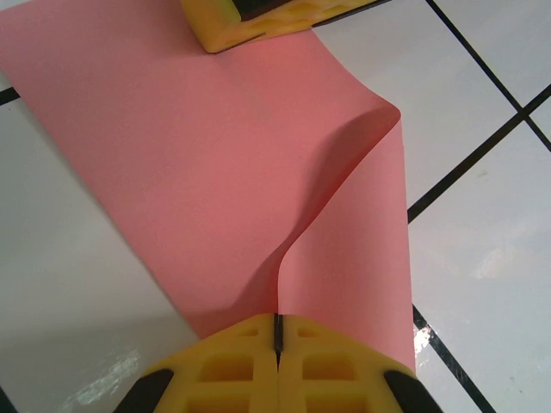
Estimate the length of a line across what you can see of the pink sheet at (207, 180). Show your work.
True size ≈ 8.8 cm
Endpoints: (187, 319), (227, 51)
Apparent size = √((227 − 187)² + (319 − 51)²) = 271 px
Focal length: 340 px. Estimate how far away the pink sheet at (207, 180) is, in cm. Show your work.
Depth = focal length × true size ÷ apparent size = 340 × 8.8 ÷ 271 = 11.0 cm
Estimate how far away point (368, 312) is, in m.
0.099
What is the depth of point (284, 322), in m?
0.085
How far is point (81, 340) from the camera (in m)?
0.086
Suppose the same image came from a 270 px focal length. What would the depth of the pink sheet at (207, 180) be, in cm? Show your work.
Depth = focal length × true size ÷ apparent size = 270 × 8.8 ÷ 271 = 8.8 cm
